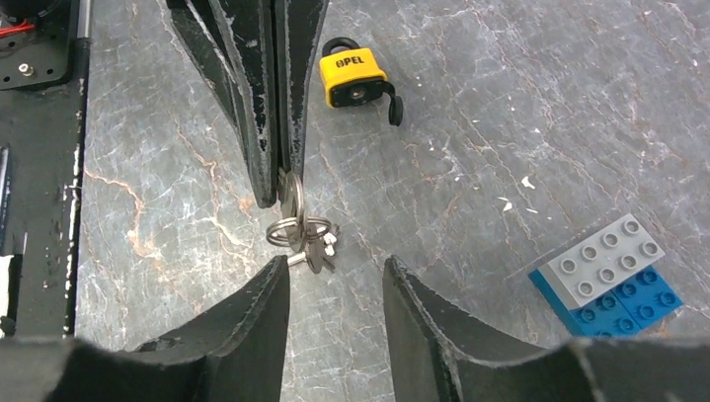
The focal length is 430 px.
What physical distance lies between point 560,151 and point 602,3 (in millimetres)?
156

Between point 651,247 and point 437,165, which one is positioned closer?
point 651,247

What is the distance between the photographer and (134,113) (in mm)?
367

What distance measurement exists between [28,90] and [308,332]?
0.337m

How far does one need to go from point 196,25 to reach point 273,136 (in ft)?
0.189

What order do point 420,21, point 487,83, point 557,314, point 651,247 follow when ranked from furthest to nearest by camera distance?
point 420,21 > point 487,83 > point 557,314 > point 651,247

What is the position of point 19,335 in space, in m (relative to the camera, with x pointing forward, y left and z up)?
(0.300, 0.247, -0.099)

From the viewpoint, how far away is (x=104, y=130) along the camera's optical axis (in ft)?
1.187

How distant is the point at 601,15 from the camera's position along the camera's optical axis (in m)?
0.380

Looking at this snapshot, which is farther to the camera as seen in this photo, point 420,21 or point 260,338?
point 420,21

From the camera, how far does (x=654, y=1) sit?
1.256ft

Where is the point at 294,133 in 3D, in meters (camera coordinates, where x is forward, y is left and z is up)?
(0.129, 0.018, 0.020)

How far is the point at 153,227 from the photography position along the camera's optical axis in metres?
0.327

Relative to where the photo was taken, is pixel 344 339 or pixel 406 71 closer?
pixel 344 339

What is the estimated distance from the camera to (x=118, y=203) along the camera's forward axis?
33.6cm

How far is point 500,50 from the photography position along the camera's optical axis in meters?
0.371

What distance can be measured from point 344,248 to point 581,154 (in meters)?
0.195

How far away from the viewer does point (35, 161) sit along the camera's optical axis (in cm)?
35.2

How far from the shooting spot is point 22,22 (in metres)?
0.391

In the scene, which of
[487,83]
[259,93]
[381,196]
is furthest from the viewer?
[487,83]

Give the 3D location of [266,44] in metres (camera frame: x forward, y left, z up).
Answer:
(0.115, 0.024, 0.042)

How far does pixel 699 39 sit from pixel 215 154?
1.350 ft

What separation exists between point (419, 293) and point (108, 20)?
17.41 inches
